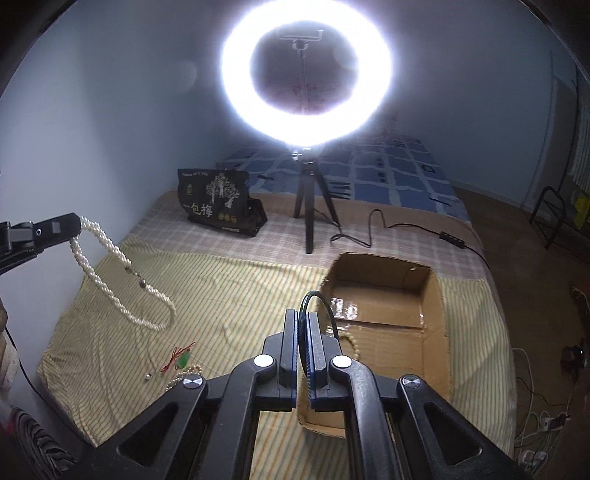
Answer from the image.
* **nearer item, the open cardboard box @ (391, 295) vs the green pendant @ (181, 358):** the green pendant
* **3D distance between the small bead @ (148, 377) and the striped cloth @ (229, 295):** 0.208 meters
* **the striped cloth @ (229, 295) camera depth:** 0.385 meters
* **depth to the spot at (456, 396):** 0.220 meters
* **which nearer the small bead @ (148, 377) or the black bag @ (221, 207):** the small bead
